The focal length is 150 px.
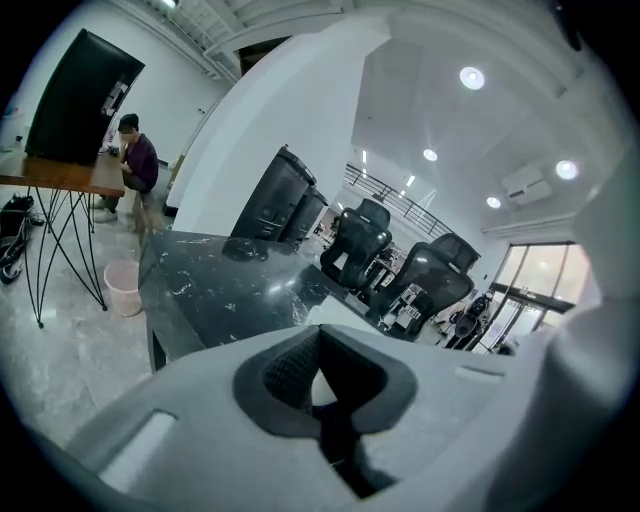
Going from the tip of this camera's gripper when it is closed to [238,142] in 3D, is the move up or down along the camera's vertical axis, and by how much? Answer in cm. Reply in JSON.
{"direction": "up", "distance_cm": 50.6}

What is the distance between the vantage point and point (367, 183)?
20.187 feet

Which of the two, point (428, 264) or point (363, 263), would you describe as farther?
point (363, 263)

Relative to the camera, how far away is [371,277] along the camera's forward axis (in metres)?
1.46

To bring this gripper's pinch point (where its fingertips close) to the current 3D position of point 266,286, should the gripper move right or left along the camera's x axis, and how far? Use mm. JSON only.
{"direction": "left", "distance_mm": 110}

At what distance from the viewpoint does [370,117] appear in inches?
166.30

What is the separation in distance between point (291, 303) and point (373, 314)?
36.9 cm

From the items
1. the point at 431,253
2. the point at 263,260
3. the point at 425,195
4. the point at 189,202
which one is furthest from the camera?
the point at 425,195

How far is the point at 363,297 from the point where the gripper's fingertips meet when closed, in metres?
1.43

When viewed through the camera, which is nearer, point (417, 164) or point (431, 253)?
point (431, 253)

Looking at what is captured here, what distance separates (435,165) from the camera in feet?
13.96

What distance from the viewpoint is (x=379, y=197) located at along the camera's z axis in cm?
597.3

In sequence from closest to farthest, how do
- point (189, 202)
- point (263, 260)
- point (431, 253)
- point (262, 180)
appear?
point (263, 260)
point (189, 202)
point (431, 253)
point (262, 180)

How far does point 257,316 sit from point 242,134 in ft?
2.21

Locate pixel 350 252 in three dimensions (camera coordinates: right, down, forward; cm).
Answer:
(28.8, -1.1, 139.6)

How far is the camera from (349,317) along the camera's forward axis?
419mm

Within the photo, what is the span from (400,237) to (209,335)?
6922mm

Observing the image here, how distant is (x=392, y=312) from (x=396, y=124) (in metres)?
6.32

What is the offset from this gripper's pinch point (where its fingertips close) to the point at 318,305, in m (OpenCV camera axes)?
(-0.011, 0.067, 0.229)

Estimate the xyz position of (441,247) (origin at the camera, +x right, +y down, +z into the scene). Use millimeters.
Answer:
(754, -38, 787)

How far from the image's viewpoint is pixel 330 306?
0.41m

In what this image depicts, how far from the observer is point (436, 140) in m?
3.56

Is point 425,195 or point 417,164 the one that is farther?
point 425,195

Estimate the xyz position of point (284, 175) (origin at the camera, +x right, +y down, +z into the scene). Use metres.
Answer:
(-0.269, -0.597, 1.059)

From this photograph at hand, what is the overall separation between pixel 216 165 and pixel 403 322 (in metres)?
1.37

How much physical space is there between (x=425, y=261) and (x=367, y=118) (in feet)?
20.45

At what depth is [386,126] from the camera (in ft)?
13.79
